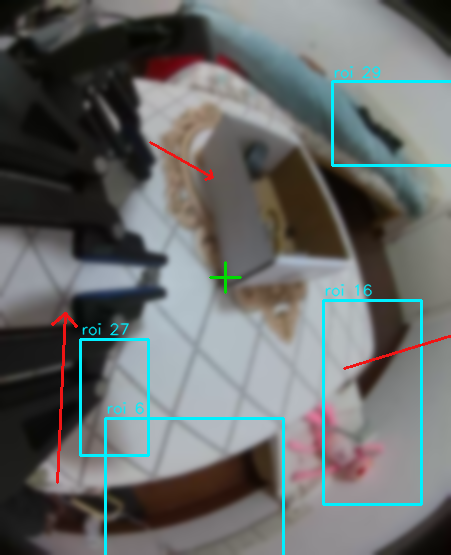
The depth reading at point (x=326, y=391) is 22.0 centimeters.
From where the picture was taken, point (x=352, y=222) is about 142.1 centimeters away.
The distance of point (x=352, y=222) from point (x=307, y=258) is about 168.5 centimeters.
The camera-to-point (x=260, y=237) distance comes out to 15.2 centimeters.
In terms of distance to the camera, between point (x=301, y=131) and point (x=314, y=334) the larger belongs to point (x=301, y=131).
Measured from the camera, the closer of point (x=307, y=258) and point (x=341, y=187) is point (x=307, y=258).
